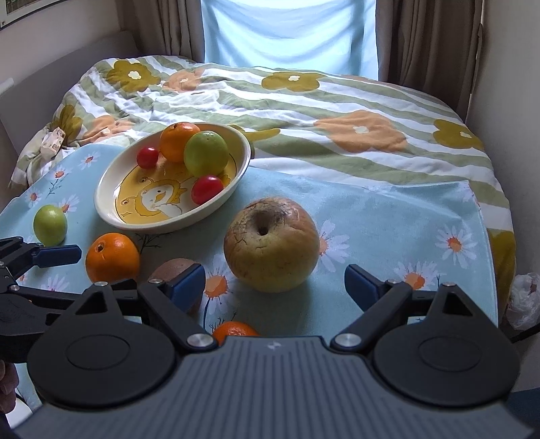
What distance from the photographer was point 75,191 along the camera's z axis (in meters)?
0.31

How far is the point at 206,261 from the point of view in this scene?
22.3 cm

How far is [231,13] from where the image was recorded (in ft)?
4.01

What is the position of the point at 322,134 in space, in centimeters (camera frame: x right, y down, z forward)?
(14.1, -21.0, 68.3)

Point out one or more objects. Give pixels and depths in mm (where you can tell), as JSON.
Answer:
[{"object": "flowered quilt", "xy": [303, 101], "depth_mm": 858}, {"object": "cloth", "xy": [421, 209], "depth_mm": 251}, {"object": "mandarin", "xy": [234, 329], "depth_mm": 151}, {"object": "white plastic bag", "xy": [523, 301]}, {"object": "kiwi", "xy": [170, 267], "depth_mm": 183}, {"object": "wrinkled brown apple", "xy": [272, 243], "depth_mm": 163}]

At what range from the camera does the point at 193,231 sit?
24.6 centimetres

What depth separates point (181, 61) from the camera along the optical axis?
132.8 centimetres

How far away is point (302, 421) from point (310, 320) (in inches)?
6.14

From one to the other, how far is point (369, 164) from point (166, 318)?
2.008 feet

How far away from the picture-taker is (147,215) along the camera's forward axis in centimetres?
25.7

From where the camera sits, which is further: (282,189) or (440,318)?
(282,189)

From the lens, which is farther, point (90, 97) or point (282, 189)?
point (90, 97)

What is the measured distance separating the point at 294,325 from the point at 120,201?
251mm

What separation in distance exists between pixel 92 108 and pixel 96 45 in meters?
0.61

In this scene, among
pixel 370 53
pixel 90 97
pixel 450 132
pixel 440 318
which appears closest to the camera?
pixel 440 318

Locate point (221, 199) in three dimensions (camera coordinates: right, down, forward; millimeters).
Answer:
(-49, -9, 236)

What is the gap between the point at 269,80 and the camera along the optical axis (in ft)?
3.30

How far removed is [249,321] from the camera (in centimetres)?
18.2
